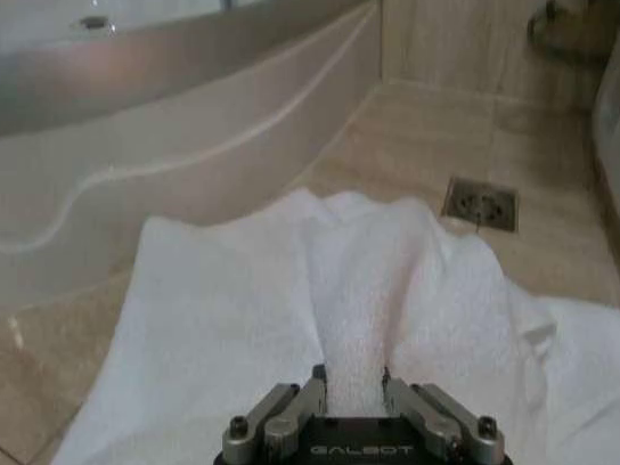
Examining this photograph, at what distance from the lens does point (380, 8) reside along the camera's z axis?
847 millimetres

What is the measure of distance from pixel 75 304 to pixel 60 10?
0.80m

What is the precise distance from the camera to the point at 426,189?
58.1 centimetres

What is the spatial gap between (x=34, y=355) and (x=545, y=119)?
0.88 metres

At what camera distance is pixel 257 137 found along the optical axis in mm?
528

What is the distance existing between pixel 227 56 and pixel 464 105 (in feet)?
1.77

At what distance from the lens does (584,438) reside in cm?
26.1

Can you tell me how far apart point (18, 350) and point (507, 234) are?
1.954 ft

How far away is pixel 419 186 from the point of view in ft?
1.93

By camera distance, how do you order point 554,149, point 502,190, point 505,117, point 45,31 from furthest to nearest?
point 45,31, point 505,117, point 554,149, point 502,190

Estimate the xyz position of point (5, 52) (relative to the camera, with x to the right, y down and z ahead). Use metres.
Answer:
(-0.291, -0.128, 0.380)

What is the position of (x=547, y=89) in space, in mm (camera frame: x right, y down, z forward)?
(499, -225, 758)

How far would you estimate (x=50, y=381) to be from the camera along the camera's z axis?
1.249ft

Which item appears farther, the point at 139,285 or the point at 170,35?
the point at 170,35

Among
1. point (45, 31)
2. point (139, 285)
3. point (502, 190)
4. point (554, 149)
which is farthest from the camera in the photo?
point (45, 31)

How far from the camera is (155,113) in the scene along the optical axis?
1.449 feet

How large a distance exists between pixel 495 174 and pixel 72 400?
2.018 feet

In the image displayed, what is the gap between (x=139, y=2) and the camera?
100.6cm

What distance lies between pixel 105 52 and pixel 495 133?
642 mm

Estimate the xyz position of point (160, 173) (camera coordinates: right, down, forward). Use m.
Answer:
(-0.178, -0.052, 0.458)

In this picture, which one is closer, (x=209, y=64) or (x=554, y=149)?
(x=209, y=64)

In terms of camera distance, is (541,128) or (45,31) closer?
(541,128)

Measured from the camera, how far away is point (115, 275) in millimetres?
467
